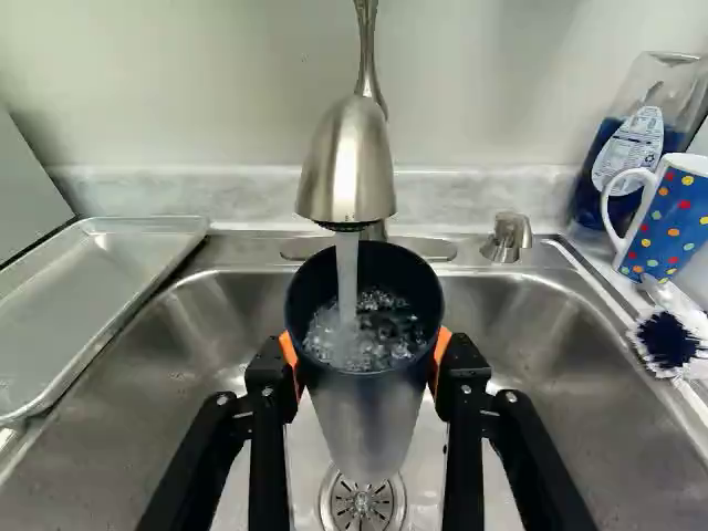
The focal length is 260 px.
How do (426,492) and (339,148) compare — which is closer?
(339,148)

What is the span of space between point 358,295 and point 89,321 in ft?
1.109

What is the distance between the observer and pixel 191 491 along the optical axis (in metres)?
0.086

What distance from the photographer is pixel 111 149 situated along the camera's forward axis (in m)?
0.418

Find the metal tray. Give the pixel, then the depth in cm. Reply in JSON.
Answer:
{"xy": [95, 294], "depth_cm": 33.1}

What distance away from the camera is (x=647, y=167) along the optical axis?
0.311m

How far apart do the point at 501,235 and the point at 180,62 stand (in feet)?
1.618

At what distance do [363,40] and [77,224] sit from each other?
0.518m

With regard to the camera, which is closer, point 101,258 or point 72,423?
point 72,423

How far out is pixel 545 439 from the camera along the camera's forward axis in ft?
0.330

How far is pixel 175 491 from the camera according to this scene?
0.278 ft

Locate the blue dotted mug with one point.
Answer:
(668, 227)

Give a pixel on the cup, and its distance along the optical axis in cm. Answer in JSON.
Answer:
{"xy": [371, 408], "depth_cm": 11.2}

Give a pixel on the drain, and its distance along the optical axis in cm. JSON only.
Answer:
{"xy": [364, 507], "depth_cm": 34.0}

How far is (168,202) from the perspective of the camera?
1.452ft

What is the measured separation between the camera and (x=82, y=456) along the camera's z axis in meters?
0.239

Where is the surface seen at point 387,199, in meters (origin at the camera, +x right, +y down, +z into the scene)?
(0.012, -0.038, 0.130)

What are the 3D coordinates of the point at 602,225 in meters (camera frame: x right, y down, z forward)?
(0.343, -0.075, 0.374)

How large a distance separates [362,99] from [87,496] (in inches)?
16.21

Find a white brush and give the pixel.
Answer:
[675,341]

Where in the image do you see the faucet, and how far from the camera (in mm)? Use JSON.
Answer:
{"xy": [347, 166], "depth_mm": 126}

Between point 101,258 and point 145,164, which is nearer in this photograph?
point 101,258

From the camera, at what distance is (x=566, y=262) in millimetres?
373
